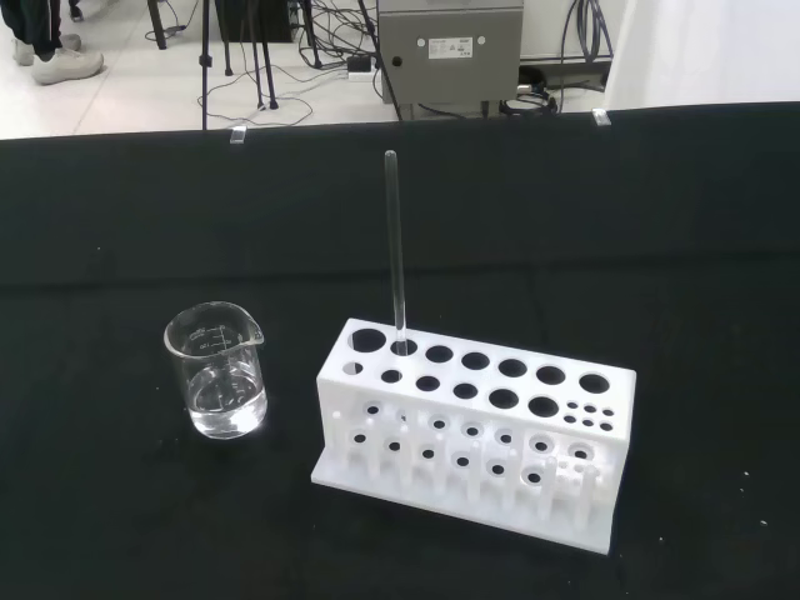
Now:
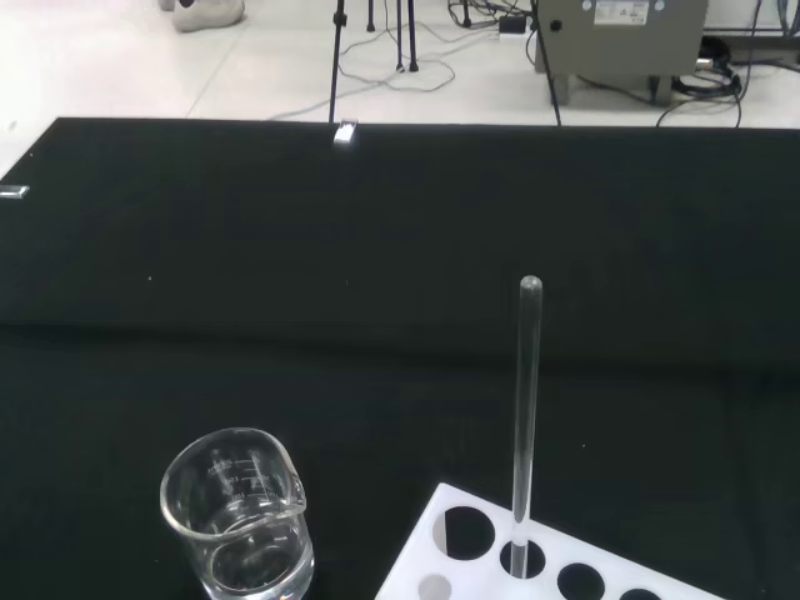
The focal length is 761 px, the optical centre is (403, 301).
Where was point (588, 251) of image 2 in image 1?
[433, 202]
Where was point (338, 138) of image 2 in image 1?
[233, 139]
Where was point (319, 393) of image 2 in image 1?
[250, 307]
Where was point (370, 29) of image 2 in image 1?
[228, 73]
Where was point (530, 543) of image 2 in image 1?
[408, 340]
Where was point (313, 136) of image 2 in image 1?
[210, 140]
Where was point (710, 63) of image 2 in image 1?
[529, 88]
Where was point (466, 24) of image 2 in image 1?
[318, 65]
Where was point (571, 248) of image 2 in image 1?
[421, 200]
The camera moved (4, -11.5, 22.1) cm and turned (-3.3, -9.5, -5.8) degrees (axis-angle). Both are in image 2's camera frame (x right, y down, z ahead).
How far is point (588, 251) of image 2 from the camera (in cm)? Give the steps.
Match in image 1: (433, 202)
Lens distortion: small
Without the rotation = (433, 202) rotated by (3.3, 9.5, 5.8) degrees = (575, 165)
Shift in y = 165 - 251 = -86 px
Pixels from centre = 165 - 301 = -136 px
Depth = (focal length * move down - pixels from centre * move ahead) / shift = (761 * (-11.5) - (-136) * 22.1) / (-86) = (-8751.5 - (-3005.6)) / (-86) = -5745.9 / (-86) = 66.8 cm
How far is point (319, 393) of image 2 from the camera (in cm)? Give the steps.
Match in image 1: (250, 307)
Lens distortion: small
Without the rotation = (250, 307) rotated by (3.3, 9.5, 5.8) degrees = (380, 255)
Shift in y = 255 - 393 = -138 px
Pixels from centre = 255 - 301 = -46 px
Depth = (focal length * move down - pixels from centre * move ahead) / shift = (761 * (-11.5) - (-46) * 22.1) / (-138) = (-8751.5 - (-1016.6)) / (-138) = -7734.9 / (-138) = 56.0 cm
